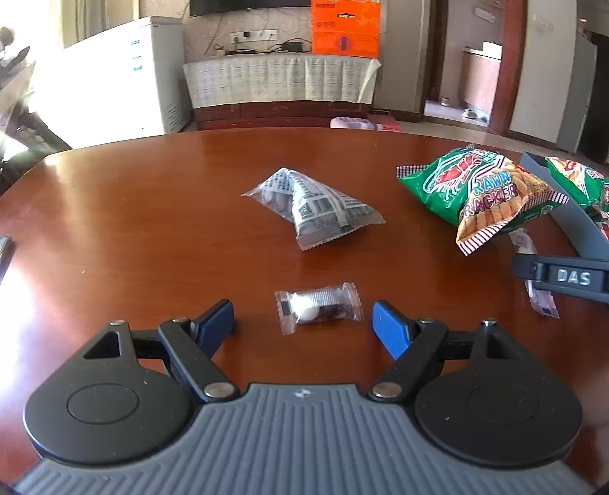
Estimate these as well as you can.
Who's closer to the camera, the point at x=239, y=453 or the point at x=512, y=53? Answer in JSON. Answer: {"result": "point at x=239, y=453"}
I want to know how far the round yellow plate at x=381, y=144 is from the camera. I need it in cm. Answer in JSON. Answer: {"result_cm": null}
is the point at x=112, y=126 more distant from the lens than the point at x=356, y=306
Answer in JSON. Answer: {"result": true}
